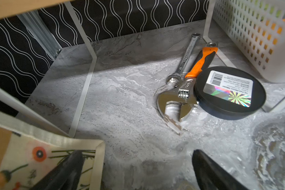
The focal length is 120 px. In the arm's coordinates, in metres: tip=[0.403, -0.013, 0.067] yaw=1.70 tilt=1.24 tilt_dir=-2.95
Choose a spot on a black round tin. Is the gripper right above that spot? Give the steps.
Black round tin: pixel (230, 94)
Going straight down, the gripper lands at: (145, 174)
Error right in the image ~ 0.122 m
Error up in the image ~ 0.076 m
Image right, in the arm's axes = (cos(yaw), sin(yaw)) = (cos(1.70), sin(1.70)) = (-0.129, 0.992)
Image up, in the arm's axes = (-sin(yaw), cos(yaw)) = (-0.992, -0.129)
Move = error right * image right + error up * image up = 0.122 * (-0.129, 0.992) + 0.076 * (-0.992, -0.129) = (-0.091, 0.111) m
New position = tip + move = (0.403, -0.013) + (-0.091, 0.111) = (0.312, 0.098) m
Length of the move = sqrt((-0.091)**2 + 0.111**2) = 0.144 m
Lined up (within 0.02 m)? 0.144 >= 0.02, so no
